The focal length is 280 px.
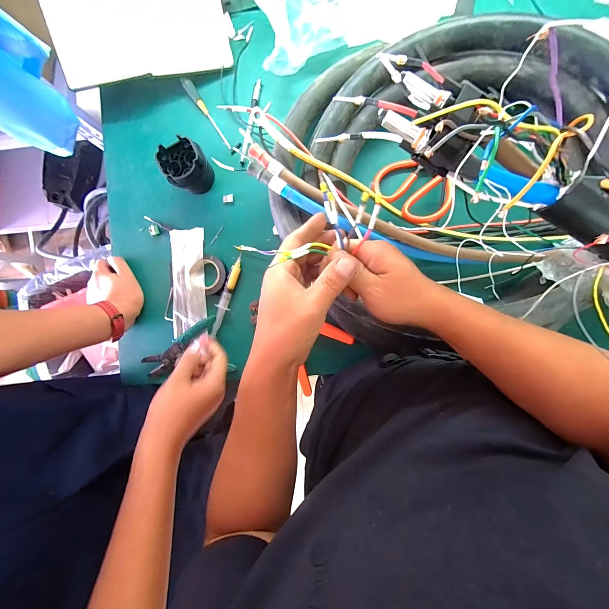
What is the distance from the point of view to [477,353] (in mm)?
261

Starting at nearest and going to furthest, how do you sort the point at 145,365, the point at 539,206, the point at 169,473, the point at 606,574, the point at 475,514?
the point at 606,574, the point at 475,514, the point at 539,206, the point at 169,473, the point at 145,365

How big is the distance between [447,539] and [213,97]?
2.200ft

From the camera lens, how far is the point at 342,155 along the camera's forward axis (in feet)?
1.459

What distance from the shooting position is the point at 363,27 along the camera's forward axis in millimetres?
497

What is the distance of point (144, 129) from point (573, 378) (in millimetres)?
721

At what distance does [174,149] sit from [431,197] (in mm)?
438

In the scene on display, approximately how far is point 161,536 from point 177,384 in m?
0.152

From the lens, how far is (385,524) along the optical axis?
0.601 ft

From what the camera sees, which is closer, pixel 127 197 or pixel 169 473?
pixel 169 473

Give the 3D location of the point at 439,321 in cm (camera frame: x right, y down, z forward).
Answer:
(12.3, 1.6, 25.8)

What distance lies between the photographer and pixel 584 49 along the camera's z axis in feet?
1.217

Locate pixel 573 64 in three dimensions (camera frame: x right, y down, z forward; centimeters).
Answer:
(36.4, -32.5, 38.2)

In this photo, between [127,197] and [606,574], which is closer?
[606,574]

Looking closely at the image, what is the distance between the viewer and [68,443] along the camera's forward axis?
34.5cm

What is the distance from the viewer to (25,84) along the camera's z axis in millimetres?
442

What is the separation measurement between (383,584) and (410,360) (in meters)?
0.249

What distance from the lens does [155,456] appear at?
0.310m

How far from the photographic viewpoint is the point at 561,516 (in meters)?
0.156

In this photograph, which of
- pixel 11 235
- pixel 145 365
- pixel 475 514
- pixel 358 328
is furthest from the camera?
pixel 11 235

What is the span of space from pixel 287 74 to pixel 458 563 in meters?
0.651

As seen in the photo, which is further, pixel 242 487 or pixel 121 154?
pixel 121 154

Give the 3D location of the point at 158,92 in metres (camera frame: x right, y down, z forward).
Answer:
(-0.270, -0.391, 0.520)
